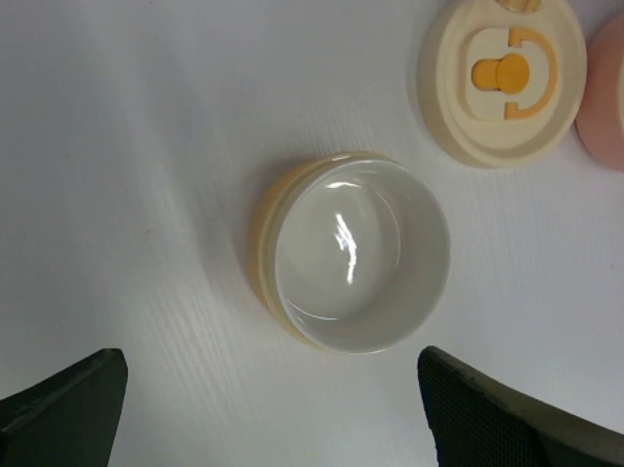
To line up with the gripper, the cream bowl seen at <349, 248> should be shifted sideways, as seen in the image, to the left.
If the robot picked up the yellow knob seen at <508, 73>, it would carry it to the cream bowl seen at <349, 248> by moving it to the left in the frame.
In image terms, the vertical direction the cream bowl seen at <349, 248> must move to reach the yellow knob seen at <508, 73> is up.
